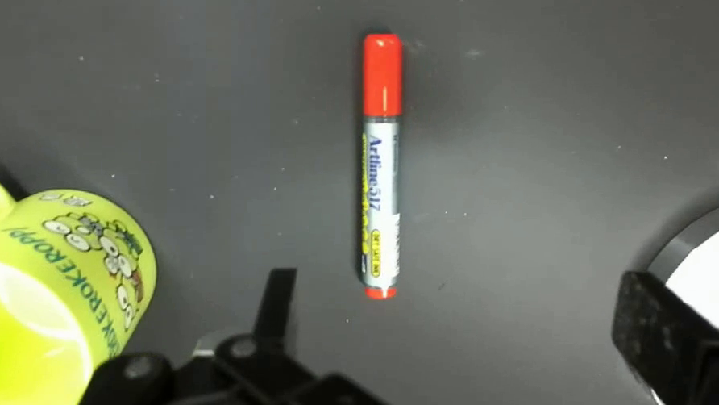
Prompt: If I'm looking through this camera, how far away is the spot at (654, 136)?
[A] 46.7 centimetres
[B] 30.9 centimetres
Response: B

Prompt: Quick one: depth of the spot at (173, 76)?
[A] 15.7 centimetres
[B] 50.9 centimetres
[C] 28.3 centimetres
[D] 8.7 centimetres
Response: C

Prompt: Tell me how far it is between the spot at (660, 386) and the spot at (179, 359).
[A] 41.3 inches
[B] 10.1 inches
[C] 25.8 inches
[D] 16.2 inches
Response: B

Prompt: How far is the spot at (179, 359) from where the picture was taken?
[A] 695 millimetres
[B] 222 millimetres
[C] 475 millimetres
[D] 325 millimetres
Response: D

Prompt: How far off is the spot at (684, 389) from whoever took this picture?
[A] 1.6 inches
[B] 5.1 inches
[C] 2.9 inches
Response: B

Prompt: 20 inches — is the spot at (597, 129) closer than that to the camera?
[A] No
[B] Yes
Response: B

